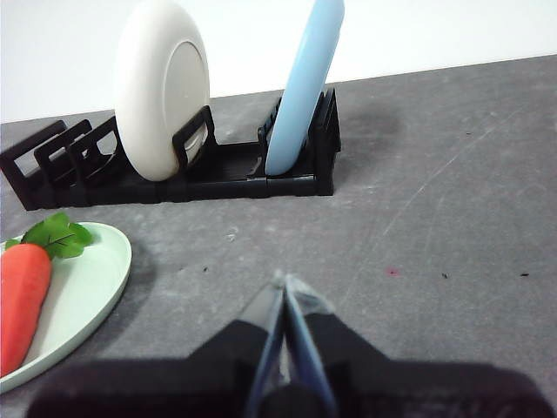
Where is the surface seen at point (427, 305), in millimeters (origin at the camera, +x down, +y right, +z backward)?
(67, 97, -269)

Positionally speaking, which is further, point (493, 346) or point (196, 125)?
point (196, 125)

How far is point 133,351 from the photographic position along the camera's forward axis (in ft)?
0.930

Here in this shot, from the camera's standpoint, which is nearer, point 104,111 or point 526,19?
point 526,19

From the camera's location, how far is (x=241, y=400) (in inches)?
2.43

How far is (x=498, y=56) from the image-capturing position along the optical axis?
0.661 meters

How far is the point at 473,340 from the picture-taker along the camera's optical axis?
24.1 centimetres

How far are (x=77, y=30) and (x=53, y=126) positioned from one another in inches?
13.04

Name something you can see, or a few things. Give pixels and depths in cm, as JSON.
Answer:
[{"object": "plate", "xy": [88, 288], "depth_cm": 34.7}, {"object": "carrot", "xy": [22, 300], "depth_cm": 30.6}, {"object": "rack", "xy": [227, 174], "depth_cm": 47.5}]

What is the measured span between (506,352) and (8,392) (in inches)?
12.91

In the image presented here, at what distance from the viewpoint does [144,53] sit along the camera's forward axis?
341 millimetres

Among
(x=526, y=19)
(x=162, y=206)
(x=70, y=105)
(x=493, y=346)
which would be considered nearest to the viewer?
(x=493, y=346)

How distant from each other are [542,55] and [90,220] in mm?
728

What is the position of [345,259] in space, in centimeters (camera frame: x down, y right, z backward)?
(4.3, 4.9, -32.3)

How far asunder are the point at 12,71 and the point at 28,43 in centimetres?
8.3

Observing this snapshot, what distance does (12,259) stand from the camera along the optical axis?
1.094ft

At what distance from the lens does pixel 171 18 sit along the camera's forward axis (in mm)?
364

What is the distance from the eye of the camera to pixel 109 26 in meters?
0.746
